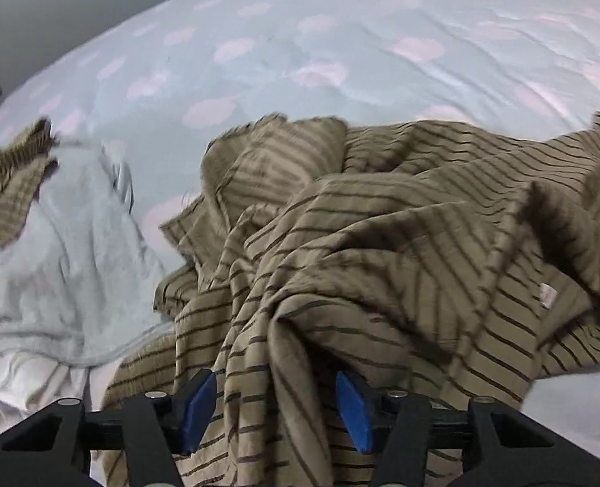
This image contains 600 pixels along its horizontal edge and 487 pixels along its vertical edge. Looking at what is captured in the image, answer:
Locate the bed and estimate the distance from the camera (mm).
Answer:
(383, 34), 486 mm

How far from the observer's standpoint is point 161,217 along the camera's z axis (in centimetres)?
31.6

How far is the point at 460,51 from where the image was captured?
0.445m

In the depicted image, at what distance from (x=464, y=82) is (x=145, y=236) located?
1.231 feet

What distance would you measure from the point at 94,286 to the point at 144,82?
0.322m

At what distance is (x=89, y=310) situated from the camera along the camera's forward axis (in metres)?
0.276

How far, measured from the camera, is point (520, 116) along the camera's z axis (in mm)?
362

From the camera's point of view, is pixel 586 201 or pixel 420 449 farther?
pixel 586 201

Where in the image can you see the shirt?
(383, 258)

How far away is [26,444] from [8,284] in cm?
26.7

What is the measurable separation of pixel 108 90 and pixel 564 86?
61.0 centimetres

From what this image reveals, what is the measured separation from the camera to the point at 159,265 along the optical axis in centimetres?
29.1

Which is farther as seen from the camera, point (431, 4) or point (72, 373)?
point (431, 4)

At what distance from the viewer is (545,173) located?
0.856ft

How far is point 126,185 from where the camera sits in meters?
0.351

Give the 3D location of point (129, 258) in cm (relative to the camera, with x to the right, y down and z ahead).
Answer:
(-13.5, 1.0, 29.7)

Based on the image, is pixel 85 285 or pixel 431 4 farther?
pixel 431 4

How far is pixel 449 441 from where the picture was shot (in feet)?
0.256

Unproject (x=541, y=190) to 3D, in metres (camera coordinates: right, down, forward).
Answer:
(0.136, -0.033, 0.193)
